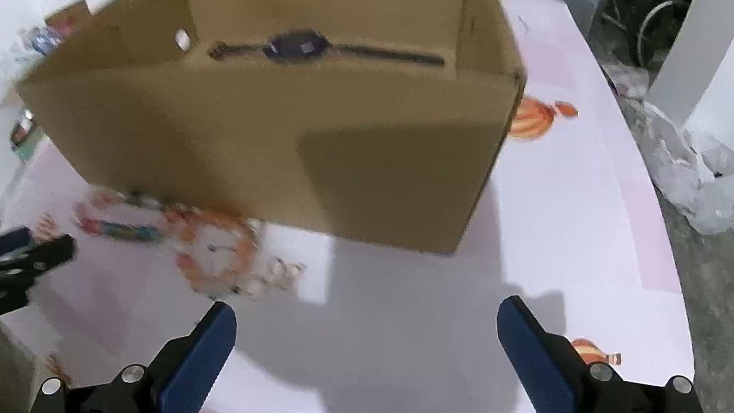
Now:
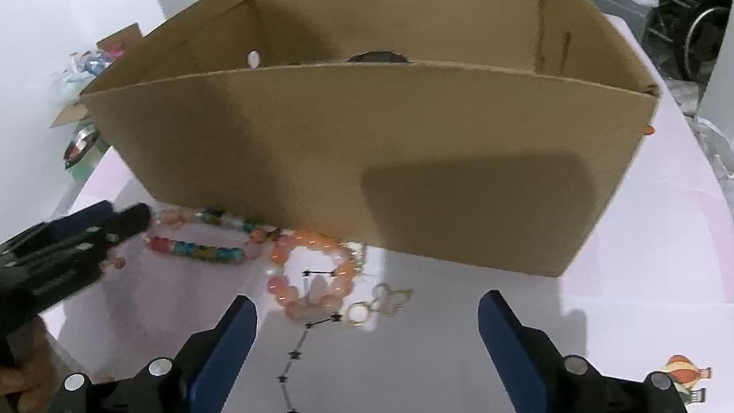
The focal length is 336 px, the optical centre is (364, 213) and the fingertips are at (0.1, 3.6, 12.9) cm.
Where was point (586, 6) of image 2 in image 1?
out of view
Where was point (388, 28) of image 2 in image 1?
[312, 8]
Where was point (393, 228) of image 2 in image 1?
[298, 209]
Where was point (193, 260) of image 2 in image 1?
[117, 239]
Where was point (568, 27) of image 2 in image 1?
[474, 13]
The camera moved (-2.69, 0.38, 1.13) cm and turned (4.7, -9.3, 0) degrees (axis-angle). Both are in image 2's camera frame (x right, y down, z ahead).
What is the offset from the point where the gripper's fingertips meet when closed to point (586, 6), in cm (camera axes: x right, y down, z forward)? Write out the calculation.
Same point in image 1: out of view, so can't triangulate
Estimated depth ≈ 11.1 cm
Right of the camera ≈ 10.6 cm
Down from the camera ≈ -9.9 cm
Offset = (right, down, depth) − fingertips = (10.6, -9.9, 11.1) − (0.1, 3.6, 12.9) = (10.5, -13.5, -1.8) cm
If I closed now, would that point be between the fingertips? no
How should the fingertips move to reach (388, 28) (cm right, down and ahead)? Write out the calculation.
Same point in image 1: (312, 8)
Lens distortion: too large to triangulate
Estimated depth ≈ 28.7 cm
Right of the camera ≈ 2.3 cm
Down from the camera ≈ -17.7 cm
Offset = (right, down, depth) − fingertips = (2.3, -17.7, 28.7) − (0.1, 3.6, 12.9) = (2.2, -21.3, 15.8) cm
If I closed now, would that point be between the fingertips? no
